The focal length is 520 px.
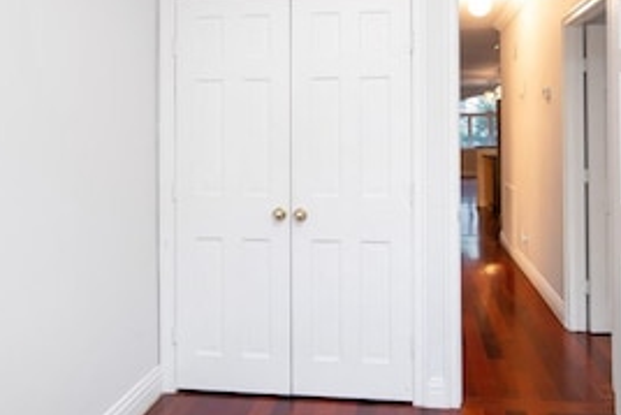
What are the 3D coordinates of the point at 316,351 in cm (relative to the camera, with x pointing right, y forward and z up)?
(6, 278, -69)

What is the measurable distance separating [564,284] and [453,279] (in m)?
1.51

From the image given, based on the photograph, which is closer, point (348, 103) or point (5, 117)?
point (5, 117)

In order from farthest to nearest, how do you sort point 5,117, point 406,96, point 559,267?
point 559,267
point 406,96
point 5,117

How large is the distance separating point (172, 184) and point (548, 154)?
9.23 ft

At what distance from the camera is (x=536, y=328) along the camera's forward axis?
142 inches

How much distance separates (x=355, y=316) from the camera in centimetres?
271

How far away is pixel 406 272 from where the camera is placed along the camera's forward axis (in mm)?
2605

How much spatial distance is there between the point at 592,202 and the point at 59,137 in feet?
10.5

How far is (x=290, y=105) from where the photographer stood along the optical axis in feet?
8.55

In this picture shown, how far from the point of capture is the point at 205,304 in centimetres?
286

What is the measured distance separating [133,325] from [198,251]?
0.45 m

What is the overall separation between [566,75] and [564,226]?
3.46 ft

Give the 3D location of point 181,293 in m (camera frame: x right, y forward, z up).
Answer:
(-0.64, 2.87, -0.41)

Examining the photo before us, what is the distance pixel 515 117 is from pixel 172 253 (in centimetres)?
378

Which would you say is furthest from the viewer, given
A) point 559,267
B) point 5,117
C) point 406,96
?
point 559,267

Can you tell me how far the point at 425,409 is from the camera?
2.64 meters

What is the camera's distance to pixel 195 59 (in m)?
2.67

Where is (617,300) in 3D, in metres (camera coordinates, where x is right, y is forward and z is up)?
(1.42, 2.34, -0.40)

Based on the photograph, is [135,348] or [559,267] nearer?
[135,348]

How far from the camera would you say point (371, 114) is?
2539 millimetres

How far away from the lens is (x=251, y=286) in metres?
2.80

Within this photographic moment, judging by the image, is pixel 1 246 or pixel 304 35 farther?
pixel 304 35
